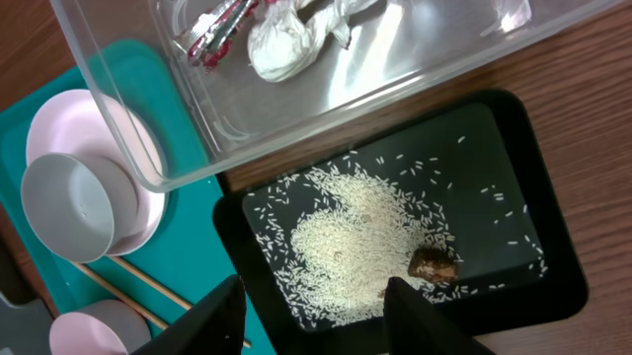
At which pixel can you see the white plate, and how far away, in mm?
(94, 122), 355 mm

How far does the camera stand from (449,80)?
0.262 metres

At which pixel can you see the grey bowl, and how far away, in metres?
[68, 206], 0.373 metres

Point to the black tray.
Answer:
(533, 208)

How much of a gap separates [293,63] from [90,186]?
293 millimetres

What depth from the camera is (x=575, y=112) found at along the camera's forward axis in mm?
245

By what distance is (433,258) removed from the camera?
0.276 m

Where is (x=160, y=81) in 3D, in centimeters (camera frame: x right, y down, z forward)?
(-15.6, -9.7, 32.5)

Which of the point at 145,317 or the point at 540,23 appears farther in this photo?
the point at 145,317

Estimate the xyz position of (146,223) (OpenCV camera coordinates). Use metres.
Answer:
(-0.187, 0.053, 0.358)

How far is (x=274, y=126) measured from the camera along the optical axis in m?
0.306

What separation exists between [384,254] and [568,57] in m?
0.216

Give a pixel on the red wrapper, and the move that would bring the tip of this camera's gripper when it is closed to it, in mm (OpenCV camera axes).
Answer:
(218, 31), offset (-70, -143, 142)

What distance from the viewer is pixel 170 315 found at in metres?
0.392

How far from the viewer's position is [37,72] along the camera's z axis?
1.212ft

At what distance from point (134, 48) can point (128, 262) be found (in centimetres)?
25.0

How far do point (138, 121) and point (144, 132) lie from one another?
13mm

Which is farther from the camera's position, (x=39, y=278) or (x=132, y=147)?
(x=39, y=278)

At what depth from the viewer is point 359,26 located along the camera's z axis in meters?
0.269

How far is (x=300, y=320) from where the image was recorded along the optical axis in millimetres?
346

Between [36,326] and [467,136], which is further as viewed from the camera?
[36,326]

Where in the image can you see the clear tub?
(149,159)
